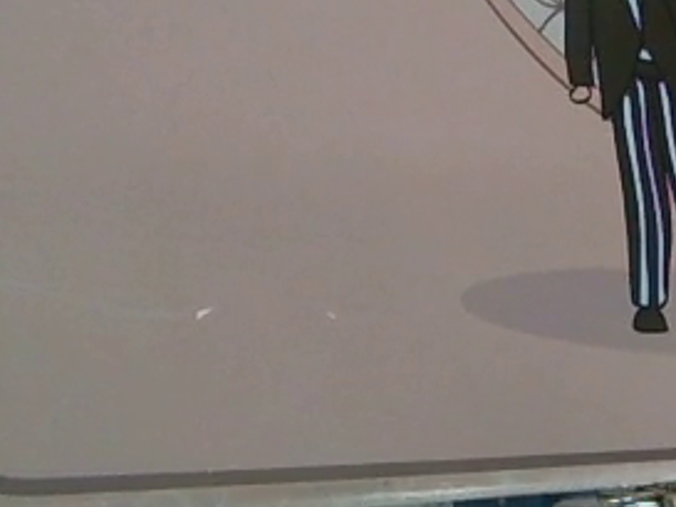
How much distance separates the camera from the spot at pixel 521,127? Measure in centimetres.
The distance from the camera to the spot at pixel 521,127 comes out to 12.8 centimeters.
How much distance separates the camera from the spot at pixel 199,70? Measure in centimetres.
The distance from the camera to the spot at pixel 199,70 comes out to 10.8 centimeters.
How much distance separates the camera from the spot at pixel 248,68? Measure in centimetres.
The distance from the camera to the spot at pixel 248,68 comes out to 11.1 centimeters.
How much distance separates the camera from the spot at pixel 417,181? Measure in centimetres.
The distance from the camera to the spot at pixel 417,181 comes out to 11.8 centimeters.
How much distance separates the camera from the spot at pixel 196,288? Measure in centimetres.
The distance from the camera to the spot at pixel 196,288 comes out to 10.2 centimeters.
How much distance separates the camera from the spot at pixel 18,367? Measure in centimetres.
The distance from the camera to the spot at pixel 18,367 comes out to 9.1 centimeters.
